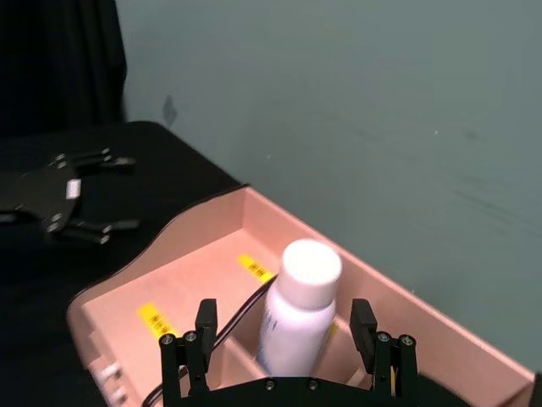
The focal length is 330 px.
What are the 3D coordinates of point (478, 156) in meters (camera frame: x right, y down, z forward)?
(0.206, -0.046, 0.324)

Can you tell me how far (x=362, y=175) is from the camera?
431 mm

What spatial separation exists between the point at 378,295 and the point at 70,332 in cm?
30.2

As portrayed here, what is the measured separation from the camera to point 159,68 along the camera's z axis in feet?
2.436

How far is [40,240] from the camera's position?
0.436 metres

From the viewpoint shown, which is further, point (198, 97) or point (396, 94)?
point (198, 97)

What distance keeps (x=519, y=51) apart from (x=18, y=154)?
757mm

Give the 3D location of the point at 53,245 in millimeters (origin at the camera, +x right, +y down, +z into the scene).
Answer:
(-281, 55, 432)

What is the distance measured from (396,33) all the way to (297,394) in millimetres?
362

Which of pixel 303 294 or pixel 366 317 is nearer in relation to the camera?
pixel 366 317

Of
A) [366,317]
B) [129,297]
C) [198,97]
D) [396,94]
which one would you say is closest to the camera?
[366,317]

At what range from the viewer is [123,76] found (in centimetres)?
88.3

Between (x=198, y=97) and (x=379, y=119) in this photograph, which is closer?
(x=379, y=119)

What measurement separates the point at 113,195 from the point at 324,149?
0.346 meters

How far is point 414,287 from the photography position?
0.422 meters

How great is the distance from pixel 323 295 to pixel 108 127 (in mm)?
730

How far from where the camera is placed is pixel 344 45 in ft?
1.293

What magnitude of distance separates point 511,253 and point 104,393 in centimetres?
40.5

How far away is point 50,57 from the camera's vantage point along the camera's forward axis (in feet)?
2.642

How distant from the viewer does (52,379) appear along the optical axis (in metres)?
0.297

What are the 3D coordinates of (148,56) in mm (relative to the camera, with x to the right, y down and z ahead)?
(-277, -340, 765)

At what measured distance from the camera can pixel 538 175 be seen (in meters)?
0.293

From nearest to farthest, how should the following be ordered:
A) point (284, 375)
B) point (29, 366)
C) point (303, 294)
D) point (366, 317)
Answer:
point (366, 317), point (303, 294), point (284, 375), point (29, 366)
